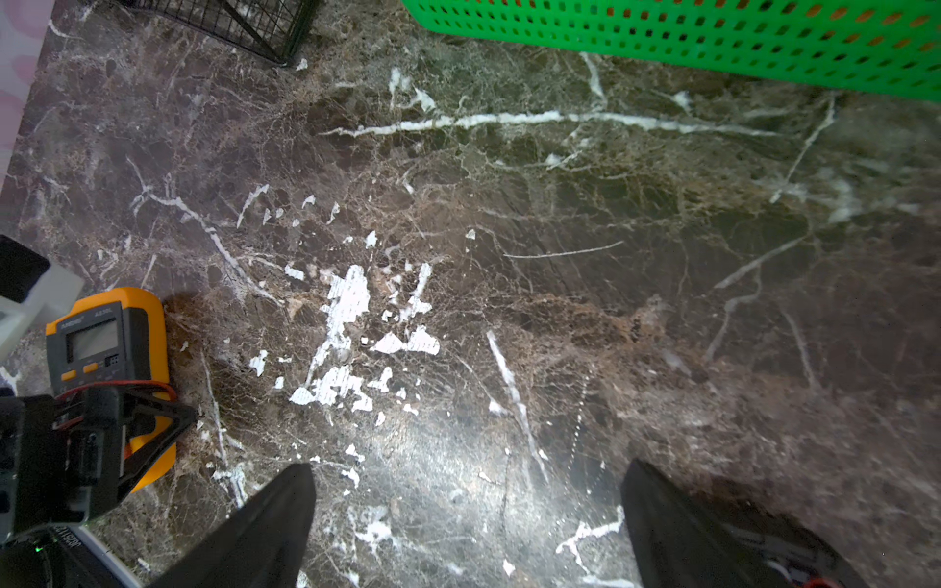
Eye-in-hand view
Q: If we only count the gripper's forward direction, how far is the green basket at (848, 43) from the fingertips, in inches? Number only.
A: 3.9
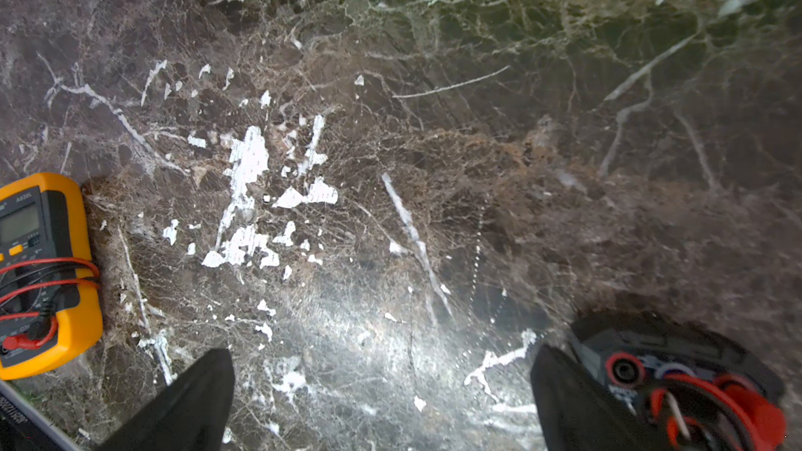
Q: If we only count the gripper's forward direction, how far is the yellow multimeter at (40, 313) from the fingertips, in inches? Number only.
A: 4.0
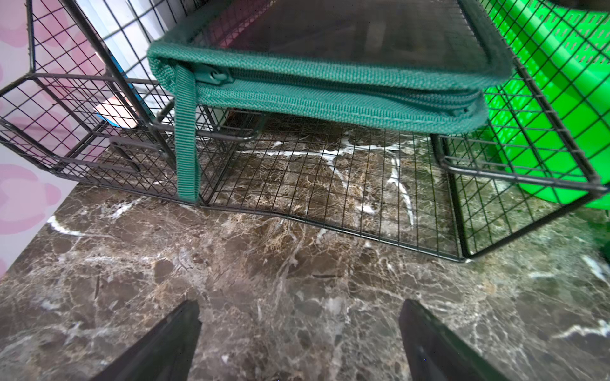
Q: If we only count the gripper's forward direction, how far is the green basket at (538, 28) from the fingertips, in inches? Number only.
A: 6.3
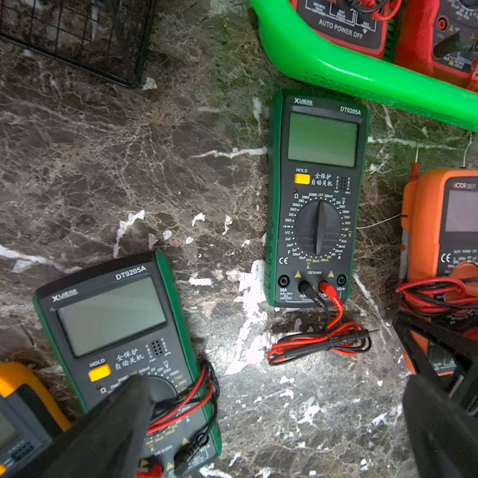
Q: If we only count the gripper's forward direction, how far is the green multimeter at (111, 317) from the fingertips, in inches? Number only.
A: 3.3
